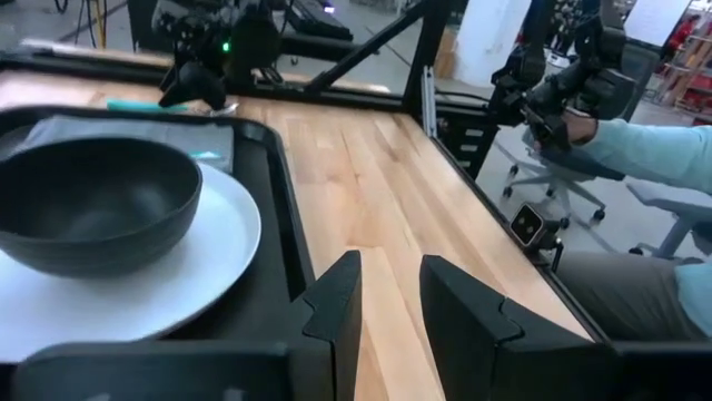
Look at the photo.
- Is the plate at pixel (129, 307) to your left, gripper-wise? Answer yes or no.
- yes
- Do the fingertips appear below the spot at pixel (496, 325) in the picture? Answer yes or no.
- No.
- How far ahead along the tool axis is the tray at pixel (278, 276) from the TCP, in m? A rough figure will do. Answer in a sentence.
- Measured along the approach axis, the fingertips are short of the tray at pixel (278, 276) by 0.17 meters.
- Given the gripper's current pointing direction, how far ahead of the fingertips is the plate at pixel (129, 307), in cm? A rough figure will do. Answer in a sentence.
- The gripper's remaining advance to be level with the plate at pixel (129, 307) is 11 centimeters.
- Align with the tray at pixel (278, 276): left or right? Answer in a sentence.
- To reach the tray at pixel (278, 276), the hand has to go left.
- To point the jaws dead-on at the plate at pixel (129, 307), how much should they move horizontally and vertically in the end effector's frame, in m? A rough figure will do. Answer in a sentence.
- To center the plate at pixel (129, 307) on the tool axis, the gripper moves 0.17 meters to the left and 0.10 meters down.
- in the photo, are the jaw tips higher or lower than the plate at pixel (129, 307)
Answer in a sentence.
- In the photo, the jaw tips appear higher than the plate at pixel (129, 307).
